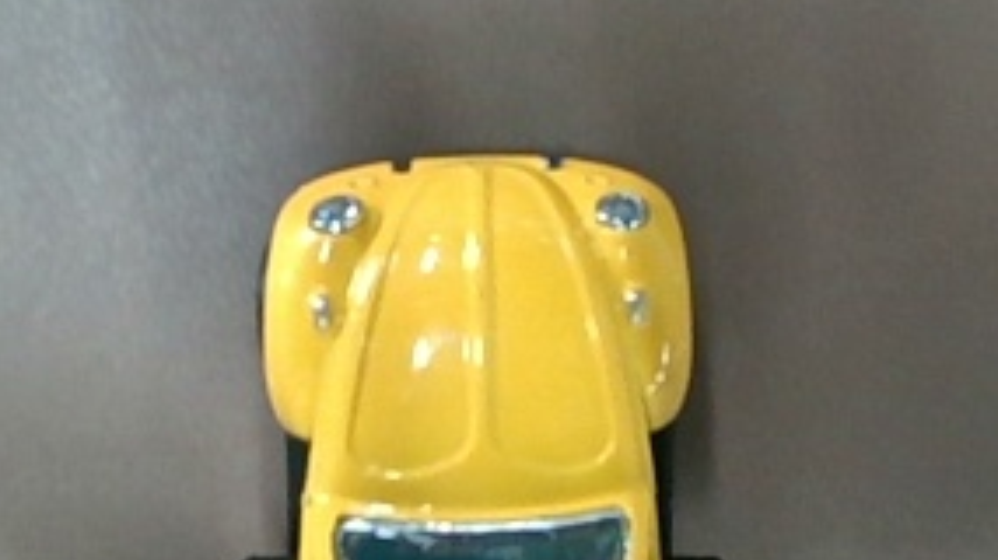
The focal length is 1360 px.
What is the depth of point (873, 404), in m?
0.17
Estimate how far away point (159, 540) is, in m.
0.16
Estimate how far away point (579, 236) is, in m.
0.14
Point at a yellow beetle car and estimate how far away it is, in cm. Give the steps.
Pixel: (477, 320)
Opposite edges: (299, 547), (660, 547)
Size in pixels = 660 − 299 = 361 px
Real size ≈ 3.6 cm
Depth = focal length × real size ÷ size in pixels = 1360 × 3.6 ÷ 361 = 13.6 cm
